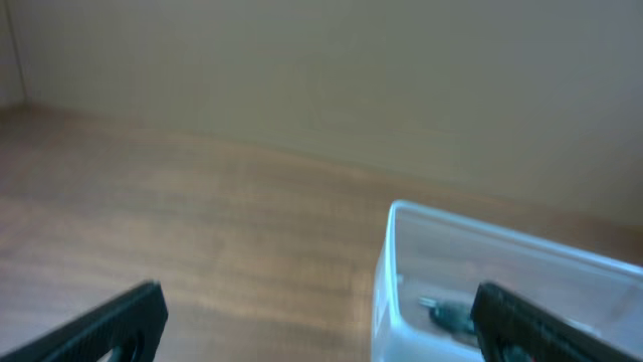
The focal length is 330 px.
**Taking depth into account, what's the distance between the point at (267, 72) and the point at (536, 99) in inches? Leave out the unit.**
19.3

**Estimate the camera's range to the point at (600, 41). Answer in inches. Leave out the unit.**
21.2

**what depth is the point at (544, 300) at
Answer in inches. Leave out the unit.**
16.7

